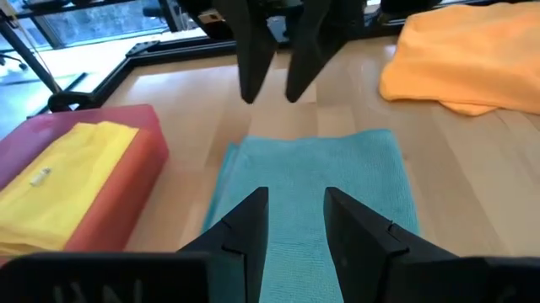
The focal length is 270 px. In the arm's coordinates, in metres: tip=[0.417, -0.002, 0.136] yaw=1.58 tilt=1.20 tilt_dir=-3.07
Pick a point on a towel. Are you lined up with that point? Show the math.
Towel: at (312, 165)
Spot straight below the gripper: below the picture
Error right in the picture: about 0.015 m
Error up in the picture: about 0.156 m
Picture right, in the arm's axes = (cos(yaw), sin(yaw)) = (cos(1.58), sin(1.58)) = (-0.009, 1.000)
Picture up, in the arm's axes = (-sin(yaw), cos(yaw)) = (-1.000, -0.009)
Move = error right * picture right + error up * picture up = 0.015 * (-0.009, 1.000) + 0.156 * (-1.000, -0.009) = (-0.156, 0.014) m
Target = tip + move = (0.417, -0.002) + (-0.156, 0.014) = (0.261, 0.012) m
Distance to move = sqrt((-0.156)^2 + 0.014^2) = 0.157 m
Lined up (within 0.02 m)? 0.157 >= 0.02, so no
